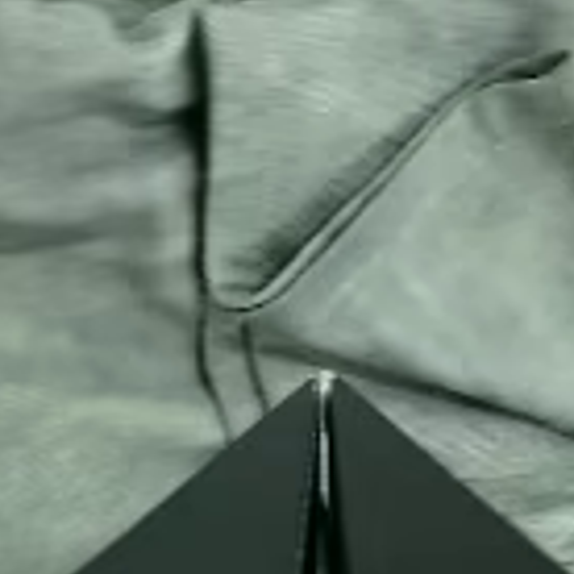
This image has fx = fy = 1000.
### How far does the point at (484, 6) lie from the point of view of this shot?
31 centimetres

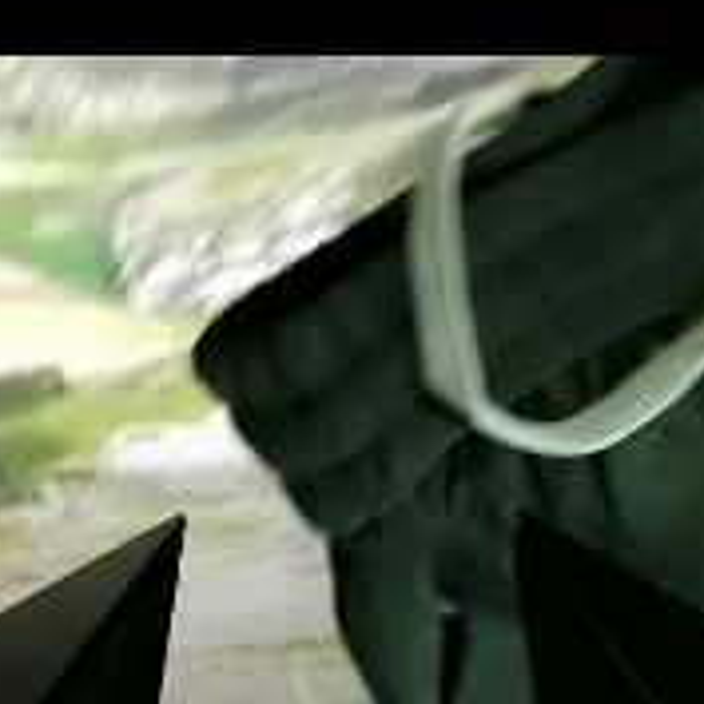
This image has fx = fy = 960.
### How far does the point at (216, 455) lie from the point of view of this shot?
24 centimetres

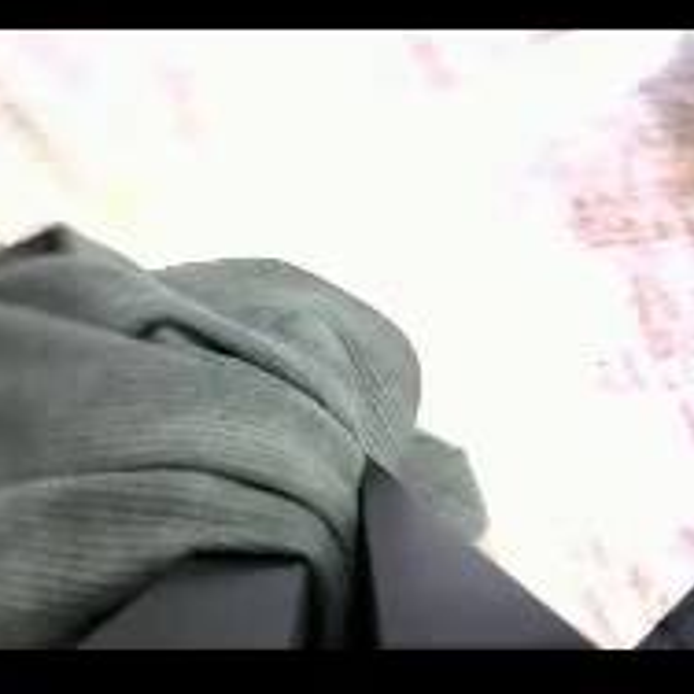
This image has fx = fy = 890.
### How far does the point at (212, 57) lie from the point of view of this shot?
51 centimetres

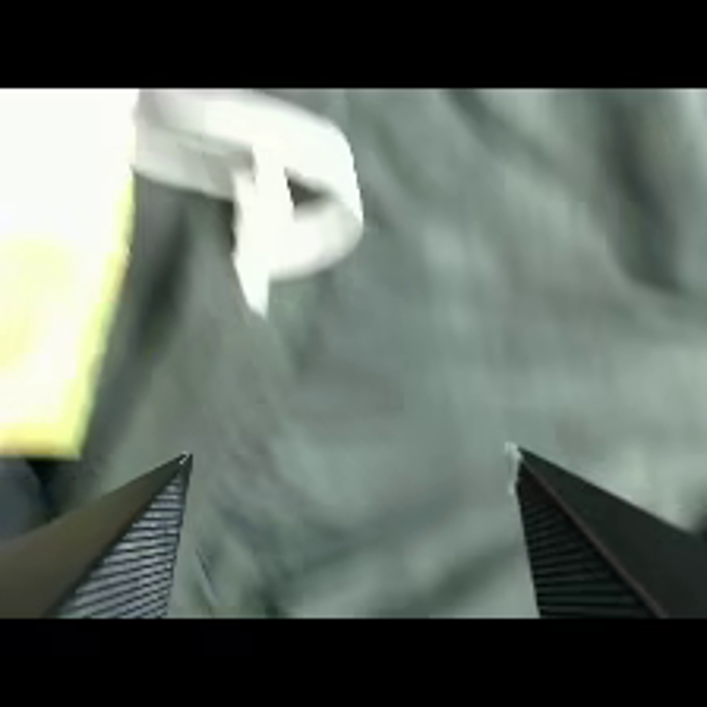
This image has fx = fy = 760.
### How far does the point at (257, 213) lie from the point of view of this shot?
32 centimetres

